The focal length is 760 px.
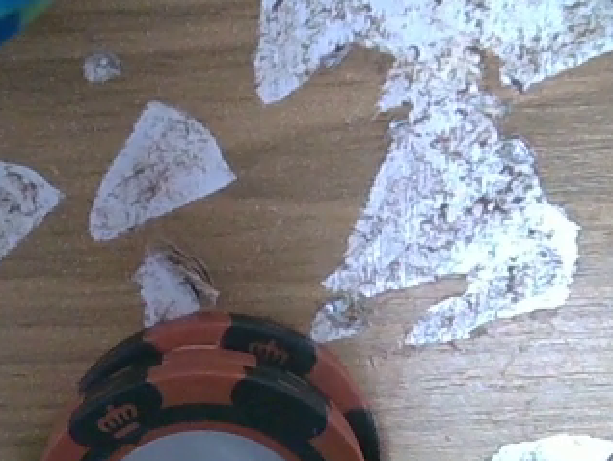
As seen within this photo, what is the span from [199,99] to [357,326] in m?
0.033

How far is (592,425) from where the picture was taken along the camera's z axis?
0.100 metres

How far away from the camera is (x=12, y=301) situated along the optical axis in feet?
0.275

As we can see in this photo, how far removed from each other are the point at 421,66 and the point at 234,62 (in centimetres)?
2.0

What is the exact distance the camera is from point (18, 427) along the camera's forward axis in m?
0.088

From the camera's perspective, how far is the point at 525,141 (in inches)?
3.46

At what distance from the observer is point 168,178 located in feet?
0.271

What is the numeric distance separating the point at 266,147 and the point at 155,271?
0.019 meters

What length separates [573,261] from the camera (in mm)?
93

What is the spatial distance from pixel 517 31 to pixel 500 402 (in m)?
0.044

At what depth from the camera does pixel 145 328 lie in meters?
0.087

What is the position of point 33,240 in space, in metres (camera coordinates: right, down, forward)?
(-0.031, 0.001, 0.082)

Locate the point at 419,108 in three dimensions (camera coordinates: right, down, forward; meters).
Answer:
(0.012, -0.013, 0.085)

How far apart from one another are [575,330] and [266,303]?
38mm

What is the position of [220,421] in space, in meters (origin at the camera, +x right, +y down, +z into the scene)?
(-0.009, 0.020, 0.080)

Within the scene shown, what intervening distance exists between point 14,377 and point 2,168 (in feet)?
0.083

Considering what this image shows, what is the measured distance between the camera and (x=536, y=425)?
99mm

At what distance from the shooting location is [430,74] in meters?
0.084
